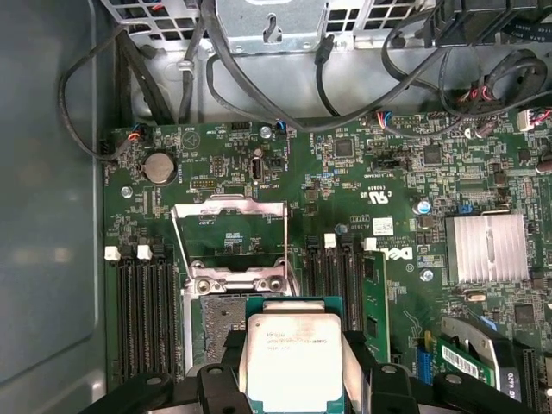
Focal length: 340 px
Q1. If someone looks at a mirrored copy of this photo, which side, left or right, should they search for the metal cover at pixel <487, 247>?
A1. left

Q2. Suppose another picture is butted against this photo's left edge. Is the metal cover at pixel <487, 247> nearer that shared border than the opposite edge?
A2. no

